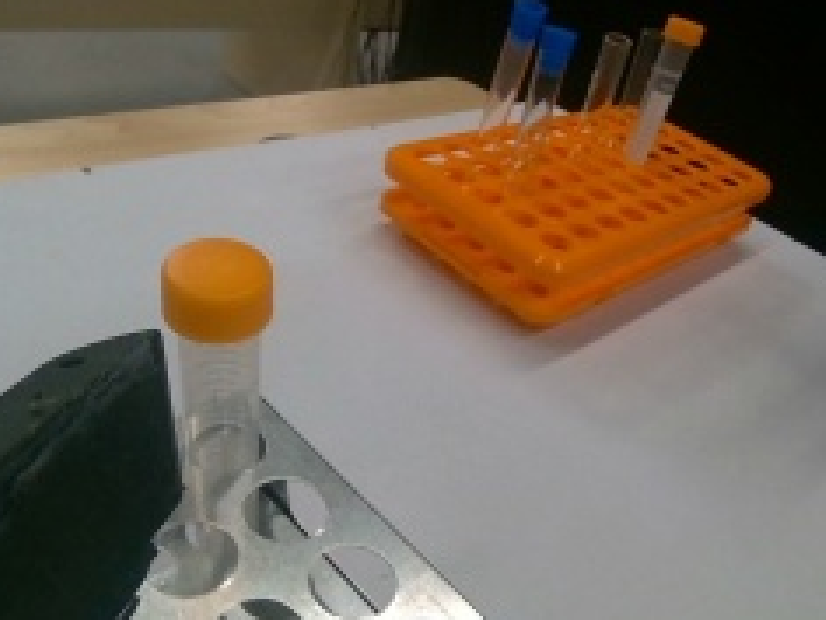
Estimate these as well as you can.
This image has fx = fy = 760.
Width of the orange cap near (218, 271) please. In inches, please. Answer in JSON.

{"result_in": 0.8}

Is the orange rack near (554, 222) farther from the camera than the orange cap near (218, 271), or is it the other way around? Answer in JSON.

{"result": "orange rack"}

